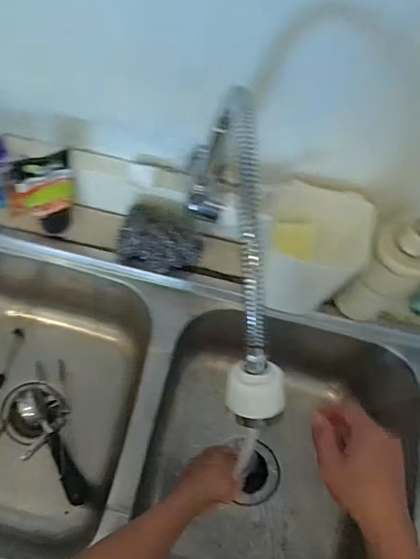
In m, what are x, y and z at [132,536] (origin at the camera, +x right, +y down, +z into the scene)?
(-0.070, 0.242, 0.354)

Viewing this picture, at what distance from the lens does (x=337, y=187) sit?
0.589 m

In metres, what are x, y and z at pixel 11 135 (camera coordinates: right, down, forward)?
(-0.272, -0.189, 0.597)

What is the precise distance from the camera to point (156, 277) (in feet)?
2.055

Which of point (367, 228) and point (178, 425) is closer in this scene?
point (367, 228)

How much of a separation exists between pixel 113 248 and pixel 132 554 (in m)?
0.427

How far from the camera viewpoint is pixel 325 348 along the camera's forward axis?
0.802 m

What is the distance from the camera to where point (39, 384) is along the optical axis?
705 millimetres

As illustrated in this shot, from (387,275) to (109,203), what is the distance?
1.198 ft

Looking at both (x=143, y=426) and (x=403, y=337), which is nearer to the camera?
(x=143, y=426)

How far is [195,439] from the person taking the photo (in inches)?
26.86

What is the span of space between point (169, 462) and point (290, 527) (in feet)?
0.718

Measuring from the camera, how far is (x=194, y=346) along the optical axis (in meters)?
0.709

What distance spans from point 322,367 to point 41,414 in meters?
0.507

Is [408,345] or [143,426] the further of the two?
[408,345]

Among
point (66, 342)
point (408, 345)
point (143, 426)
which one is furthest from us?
point (66, 342)

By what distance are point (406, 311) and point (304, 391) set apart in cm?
19.8

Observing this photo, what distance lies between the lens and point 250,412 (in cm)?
36.8

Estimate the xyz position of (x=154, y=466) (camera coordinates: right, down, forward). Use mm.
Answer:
(-88, 308, 649)

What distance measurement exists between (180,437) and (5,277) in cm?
40.4

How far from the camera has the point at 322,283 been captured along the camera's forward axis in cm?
57.1

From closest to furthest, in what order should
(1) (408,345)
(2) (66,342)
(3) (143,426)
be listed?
(3) (143,426), (1) (408,345), (2) (66,342)

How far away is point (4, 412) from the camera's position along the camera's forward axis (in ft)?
2.186
